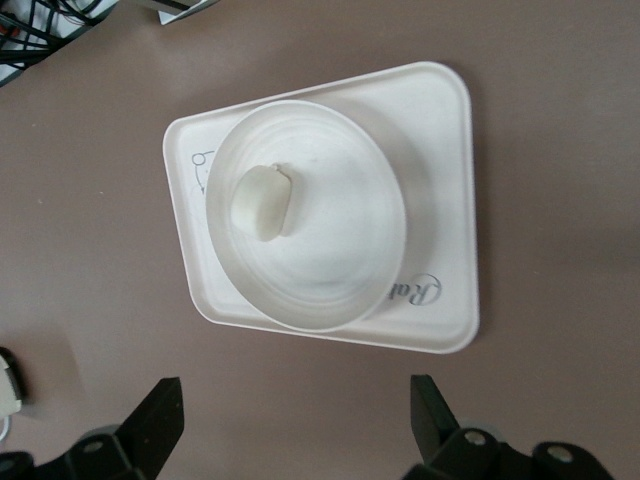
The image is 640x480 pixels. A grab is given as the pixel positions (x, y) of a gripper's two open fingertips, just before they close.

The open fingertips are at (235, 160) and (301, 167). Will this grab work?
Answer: No

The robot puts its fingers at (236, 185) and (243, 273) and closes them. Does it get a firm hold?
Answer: No

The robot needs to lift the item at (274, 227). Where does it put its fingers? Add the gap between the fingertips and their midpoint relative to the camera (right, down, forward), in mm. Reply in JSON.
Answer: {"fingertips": [[260, 152], [269, 252]], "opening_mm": 87, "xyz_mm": [-50, -32, 333]}

